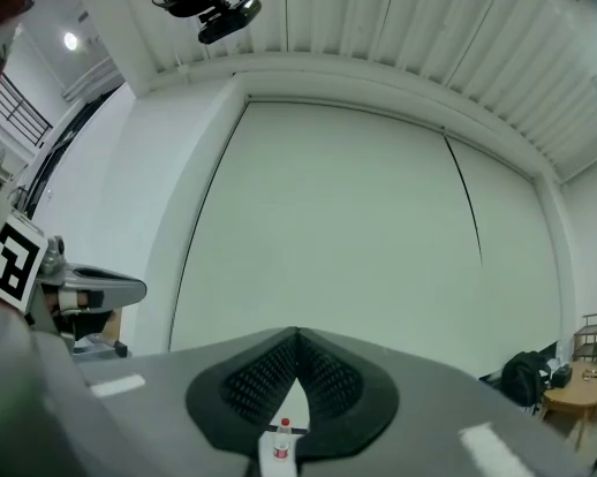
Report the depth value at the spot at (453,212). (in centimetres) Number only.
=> 83.8
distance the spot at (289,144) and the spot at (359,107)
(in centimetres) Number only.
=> 66.2
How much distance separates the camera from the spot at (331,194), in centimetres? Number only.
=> 86.7
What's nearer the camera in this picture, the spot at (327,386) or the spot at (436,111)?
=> spot at (327,386)
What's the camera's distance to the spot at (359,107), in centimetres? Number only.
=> 109.8
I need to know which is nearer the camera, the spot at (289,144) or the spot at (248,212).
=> spot at (248,212)
